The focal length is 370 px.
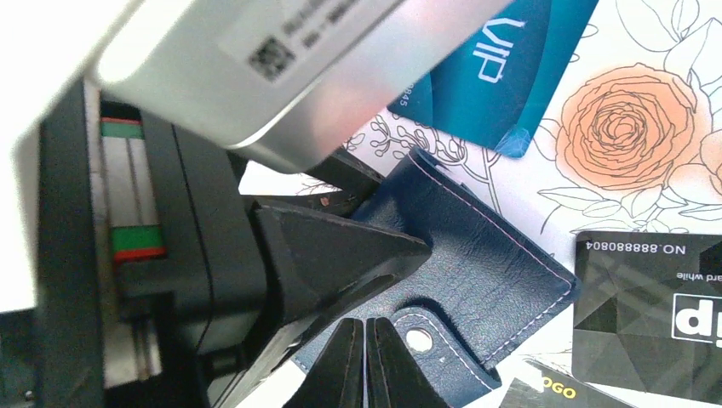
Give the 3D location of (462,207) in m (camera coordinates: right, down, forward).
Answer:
(0.033, 0.000, 0.121)

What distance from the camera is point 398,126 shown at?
141mm

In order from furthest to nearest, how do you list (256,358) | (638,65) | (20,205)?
(638,65), (256,358), (20,205)

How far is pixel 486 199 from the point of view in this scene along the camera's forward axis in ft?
0.439

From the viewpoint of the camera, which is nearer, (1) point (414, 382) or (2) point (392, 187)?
(1) point (414, 382)

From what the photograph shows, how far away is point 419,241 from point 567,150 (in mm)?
59

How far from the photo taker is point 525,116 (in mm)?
124

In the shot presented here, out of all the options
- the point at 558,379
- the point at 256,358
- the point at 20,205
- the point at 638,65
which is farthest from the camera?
the point at 558,379

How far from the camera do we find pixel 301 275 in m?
0.061

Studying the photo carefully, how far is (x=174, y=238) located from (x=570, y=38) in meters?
0.127

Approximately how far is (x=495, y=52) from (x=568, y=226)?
0.065m

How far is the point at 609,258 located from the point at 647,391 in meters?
0.047

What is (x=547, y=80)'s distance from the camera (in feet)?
0.393

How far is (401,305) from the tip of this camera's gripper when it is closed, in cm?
4.3

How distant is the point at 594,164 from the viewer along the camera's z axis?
0.391 feet

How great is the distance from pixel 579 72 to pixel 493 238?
0.060 meters

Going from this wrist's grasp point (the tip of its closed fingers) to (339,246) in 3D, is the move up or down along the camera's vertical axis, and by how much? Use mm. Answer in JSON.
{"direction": "up", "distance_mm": 26}

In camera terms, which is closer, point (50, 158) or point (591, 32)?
point (50, 158)

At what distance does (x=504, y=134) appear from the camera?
127 mm

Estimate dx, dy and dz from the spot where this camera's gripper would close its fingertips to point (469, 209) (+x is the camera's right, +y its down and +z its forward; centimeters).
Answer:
(3.3, -3.3, 2.5)

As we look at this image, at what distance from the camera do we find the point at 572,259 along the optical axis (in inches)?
4.99

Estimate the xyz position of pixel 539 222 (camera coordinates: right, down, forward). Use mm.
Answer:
(62, 5, 129)

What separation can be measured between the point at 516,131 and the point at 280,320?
10.5cm

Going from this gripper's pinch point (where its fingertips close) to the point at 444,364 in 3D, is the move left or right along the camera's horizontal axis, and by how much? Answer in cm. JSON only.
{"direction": "right", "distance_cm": 2.8}

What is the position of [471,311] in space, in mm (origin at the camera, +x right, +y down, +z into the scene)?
(38, 36, 127)

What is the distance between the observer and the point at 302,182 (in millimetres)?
160
